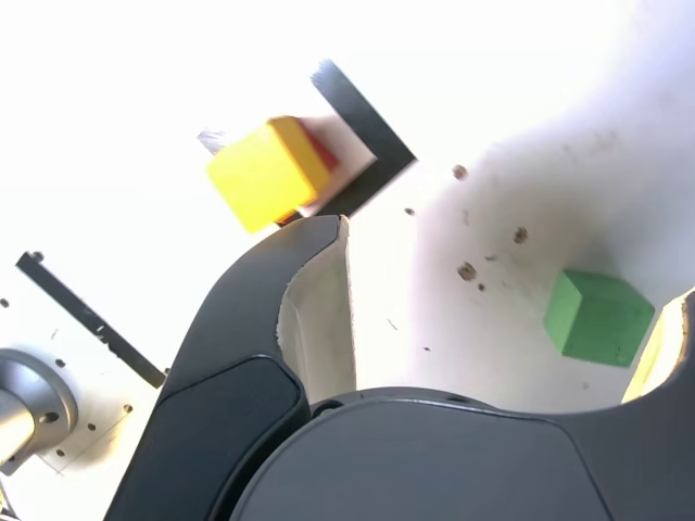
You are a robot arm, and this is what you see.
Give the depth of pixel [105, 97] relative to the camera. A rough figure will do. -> 27cm
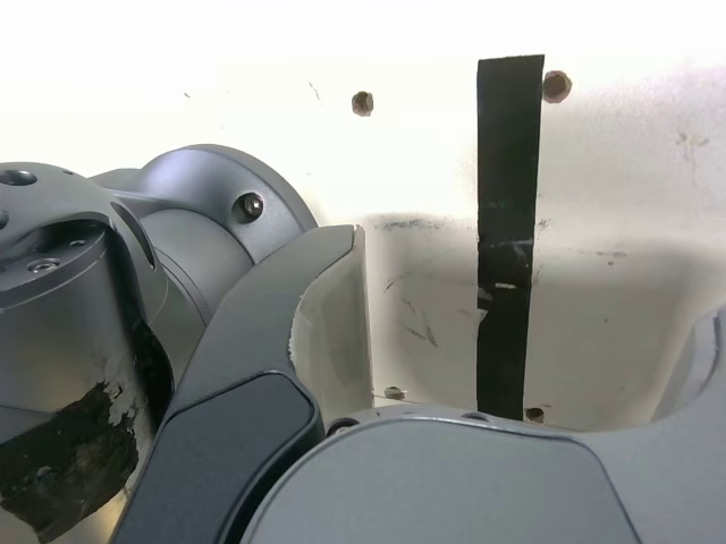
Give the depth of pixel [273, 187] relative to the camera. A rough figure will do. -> 18cm
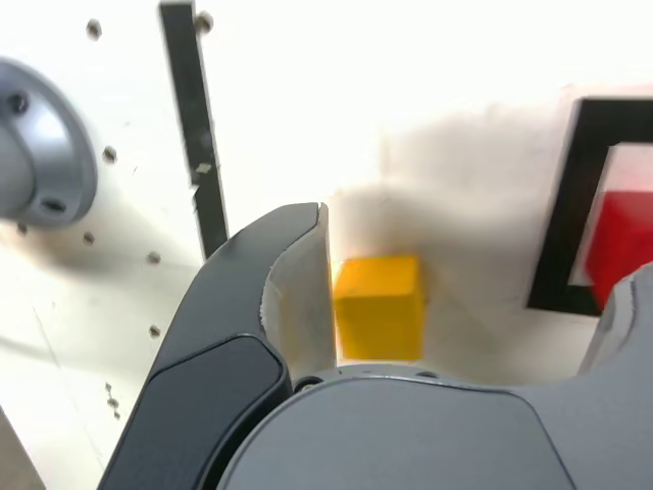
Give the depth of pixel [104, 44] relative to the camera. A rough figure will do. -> 21cm
